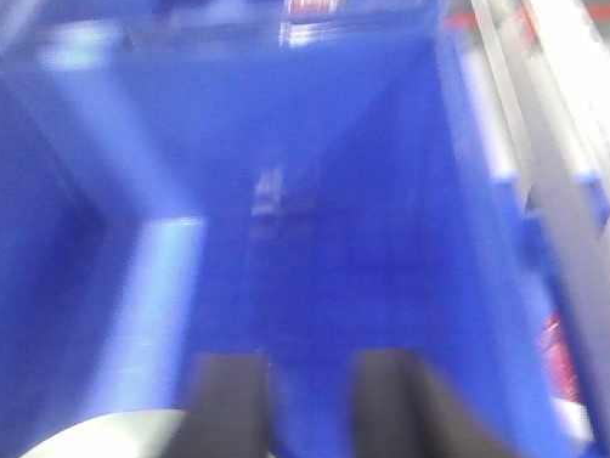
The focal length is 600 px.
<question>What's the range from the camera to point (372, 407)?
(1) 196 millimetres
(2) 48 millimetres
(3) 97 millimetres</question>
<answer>(3)</answer>
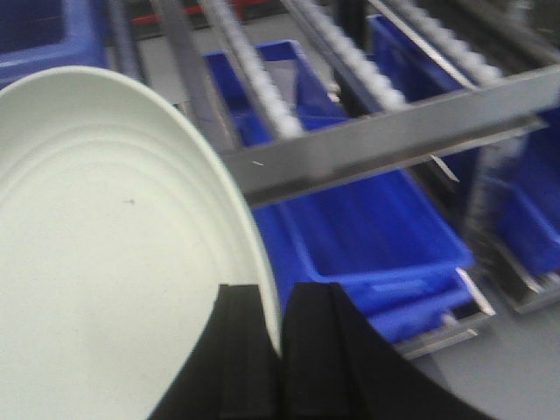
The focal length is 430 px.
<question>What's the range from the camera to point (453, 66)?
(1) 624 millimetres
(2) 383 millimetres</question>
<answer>(1)</answer>
